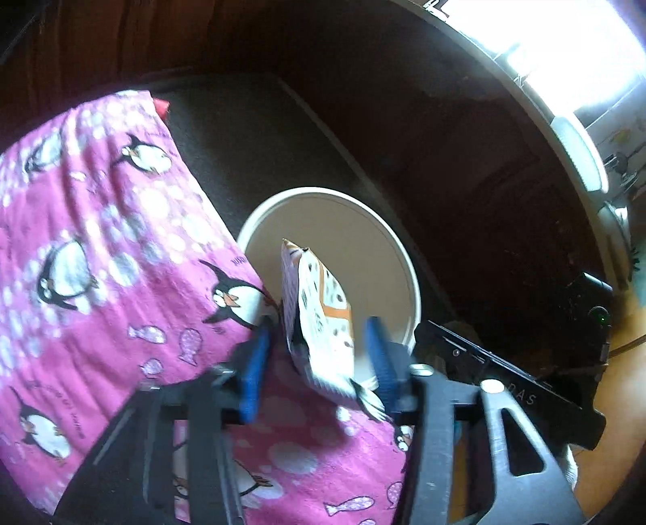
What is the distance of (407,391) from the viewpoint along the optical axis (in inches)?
2.80

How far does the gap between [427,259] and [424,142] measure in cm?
49.8

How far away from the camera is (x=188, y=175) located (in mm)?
166

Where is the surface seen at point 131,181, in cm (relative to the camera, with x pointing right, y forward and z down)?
(-13.6, 13.4, -6.0)

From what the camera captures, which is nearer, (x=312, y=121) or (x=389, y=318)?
(x=389, y=318)

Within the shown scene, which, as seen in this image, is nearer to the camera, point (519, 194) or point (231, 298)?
point (231, 298)

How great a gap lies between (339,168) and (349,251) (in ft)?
2.499

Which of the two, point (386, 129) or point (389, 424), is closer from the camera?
point (389, 424)

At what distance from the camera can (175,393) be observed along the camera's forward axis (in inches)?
2.56

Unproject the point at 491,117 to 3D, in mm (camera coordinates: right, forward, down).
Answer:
(552, 554, -474)

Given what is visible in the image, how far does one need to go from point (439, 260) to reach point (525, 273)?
1.257ft

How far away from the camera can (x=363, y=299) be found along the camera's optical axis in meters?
0.442

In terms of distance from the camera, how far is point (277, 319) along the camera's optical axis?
0.506ft

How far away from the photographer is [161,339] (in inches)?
4.42

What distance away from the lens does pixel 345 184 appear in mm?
1036

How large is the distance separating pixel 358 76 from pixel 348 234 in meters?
0.854

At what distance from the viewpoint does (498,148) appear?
596mm

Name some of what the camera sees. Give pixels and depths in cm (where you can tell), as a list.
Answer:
- white bin (408,266): 36.3 cm
- pink penguin cloth (101,263)
- snack bag (318,318)
